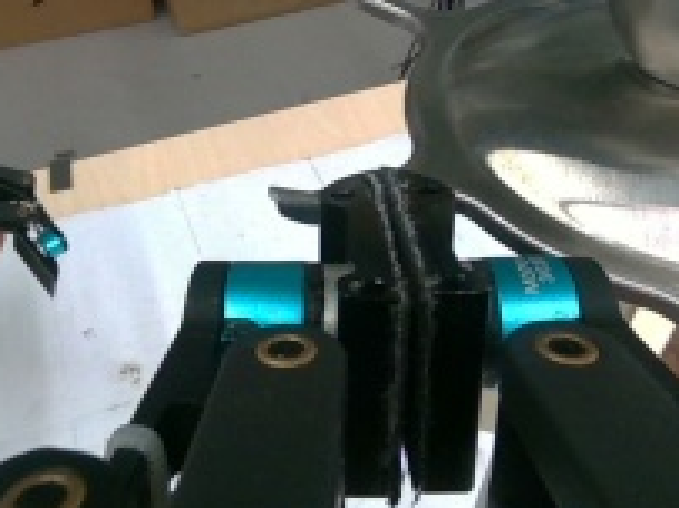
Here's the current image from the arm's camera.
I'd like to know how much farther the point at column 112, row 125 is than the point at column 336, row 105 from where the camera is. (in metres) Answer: My estimate is 0.95 metres.
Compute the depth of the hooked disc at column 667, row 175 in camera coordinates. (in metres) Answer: Looks like 0.10 metres.
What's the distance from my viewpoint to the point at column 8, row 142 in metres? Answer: It's about 1.68 metres away.
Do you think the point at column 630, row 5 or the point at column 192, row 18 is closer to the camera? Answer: It's the point at column 630, row 5.
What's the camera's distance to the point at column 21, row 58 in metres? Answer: 1.90 metres, roughly.
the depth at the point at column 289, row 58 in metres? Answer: Roughly 1.90 metres from the viewpoint.
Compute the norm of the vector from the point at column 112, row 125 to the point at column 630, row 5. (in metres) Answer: That's roughly 1.74 metres.
